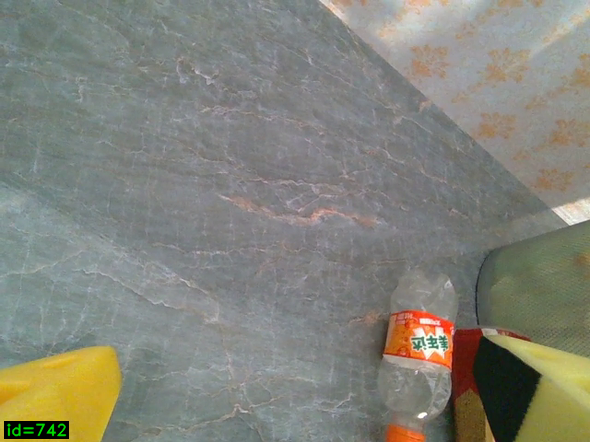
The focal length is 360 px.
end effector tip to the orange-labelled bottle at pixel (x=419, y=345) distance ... 25.0 centimetres
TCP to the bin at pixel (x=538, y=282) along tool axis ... 25.5 centimetres
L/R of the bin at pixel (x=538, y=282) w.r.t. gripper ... Right
